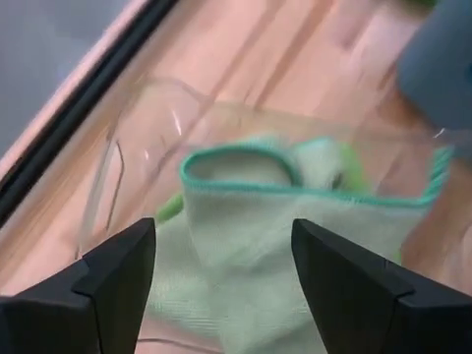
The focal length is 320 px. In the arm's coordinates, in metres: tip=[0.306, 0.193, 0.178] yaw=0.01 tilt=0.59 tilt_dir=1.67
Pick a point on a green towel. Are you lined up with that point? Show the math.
Green towel: pixel (226, 290)
Where the gripper would land: (224, 244)
Error right in the picture ~ 0.001 m
Error up in the picture ~ -0.028 m
Picture right, in the arm's axes = (cos(yaw), sin(yaw)) = (cos(0.01), sin(0.01)) = (1.000, 0.010)
Picture up, in the arm's axes = (-sin(yaw), cos(yaw)) = (-0.010, 1.000)
Move = error right * picture right + error up * picture up = 0.001 * (1.000, 0.010) + (-0.028) * (-0.010, 1.000) = (0.001, -0.028) m
Target = tip + move = (0.306, 0.193) + (0.001, -0.028) = (0.307, 0.165) m
Distance to move = sqrt(0.001**2 + (-0.028)**2) = 0.028 m
Lined up (within 0.02 m)? 0.028 >= 0.02, so no
